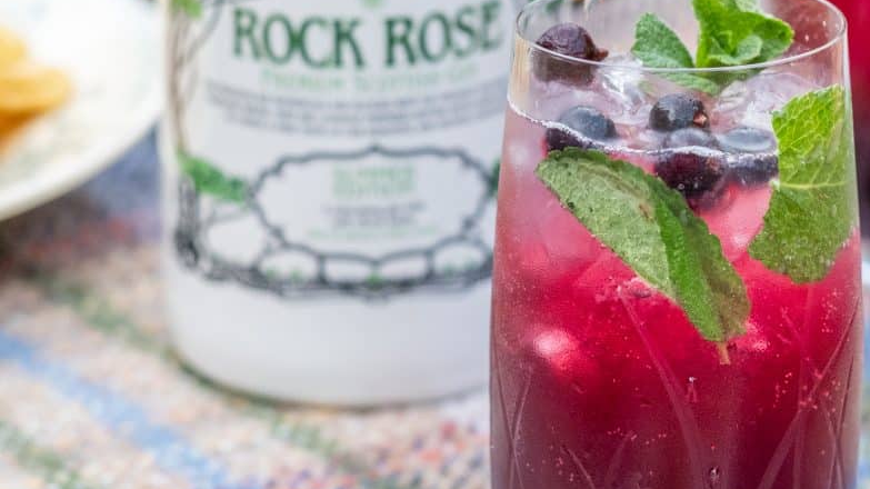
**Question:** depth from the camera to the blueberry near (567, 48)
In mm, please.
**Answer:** Depth: 567 millimeters.

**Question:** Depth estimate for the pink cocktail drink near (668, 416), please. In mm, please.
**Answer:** Close to 562 millimeters.

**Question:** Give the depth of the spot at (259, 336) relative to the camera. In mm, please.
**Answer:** Roughly 713 millimeters from the viewpoint.

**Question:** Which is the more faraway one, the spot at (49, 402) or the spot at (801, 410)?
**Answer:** The spot at (49, 402).

